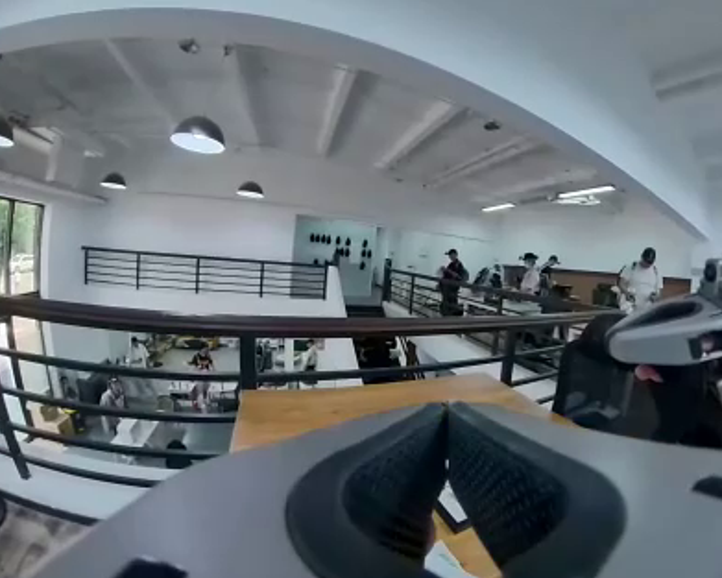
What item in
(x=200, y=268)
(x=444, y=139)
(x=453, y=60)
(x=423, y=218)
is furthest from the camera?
(x=423, y=218)

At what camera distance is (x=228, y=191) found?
6025 millimetres

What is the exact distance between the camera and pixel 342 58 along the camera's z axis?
3.476 ft

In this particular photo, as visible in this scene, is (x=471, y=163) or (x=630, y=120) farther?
(x=471, y=163)

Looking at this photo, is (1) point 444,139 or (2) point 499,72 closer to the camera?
(2) point 499,72

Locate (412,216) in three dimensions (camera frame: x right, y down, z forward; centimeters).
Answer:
(132.3, -193.0, 717.3)

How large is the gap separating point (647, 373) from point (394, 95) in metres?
4.706

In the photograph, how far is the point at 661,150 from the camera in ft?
5.503

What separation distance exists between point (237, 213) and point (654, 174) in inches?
292.83

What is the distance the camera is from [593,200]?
401.7 cm

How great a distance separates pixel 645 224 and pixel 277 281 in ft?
27.184

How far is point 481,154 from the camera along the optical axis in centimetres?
488.9

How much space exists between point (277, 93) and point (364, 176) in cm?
322.8

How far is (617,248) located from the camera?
13.249 ft

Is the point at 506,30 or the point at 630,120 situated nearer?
the point at 506,30

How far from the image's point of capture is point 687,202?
1.907 metres

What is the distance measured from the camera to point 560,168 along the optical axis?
425.3cm

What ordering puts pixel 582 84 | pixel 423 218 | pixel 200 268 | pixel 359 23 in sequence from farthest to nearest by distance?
1. pixel 423 218
2. pixel 200 268
3. pixel 582 84
4. pixel 359 23

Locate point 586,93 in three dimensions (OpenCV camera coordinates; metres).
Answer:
(1.574, -1.493, 1.315)

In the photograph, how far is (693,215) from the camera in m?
1.975

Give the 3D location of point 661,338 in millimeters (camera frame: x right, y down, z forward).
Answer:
(212, 43, 124)

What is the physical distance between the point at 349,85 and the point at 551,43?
2975mm

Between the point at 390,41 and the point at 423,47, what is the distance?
6.63 inches
